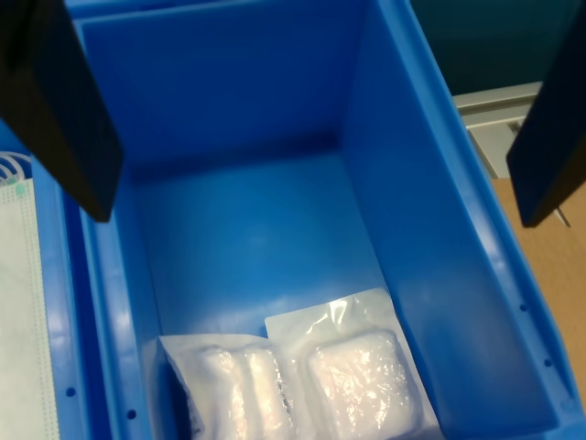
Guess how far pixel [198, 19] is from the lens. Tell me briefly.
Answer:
26.2 cm.
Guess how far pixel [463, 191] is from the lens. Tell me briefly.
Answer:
22.2 cm.
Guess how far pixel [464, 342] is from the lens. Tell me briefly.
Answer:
24.2 cm.
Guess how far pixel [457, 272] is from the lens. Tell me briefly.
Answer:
23.7 cm.
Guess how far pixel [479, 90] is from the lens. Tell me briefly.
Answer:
45.7 cm.
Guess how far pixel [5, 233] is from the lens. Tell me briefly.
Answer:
31.3 cm.
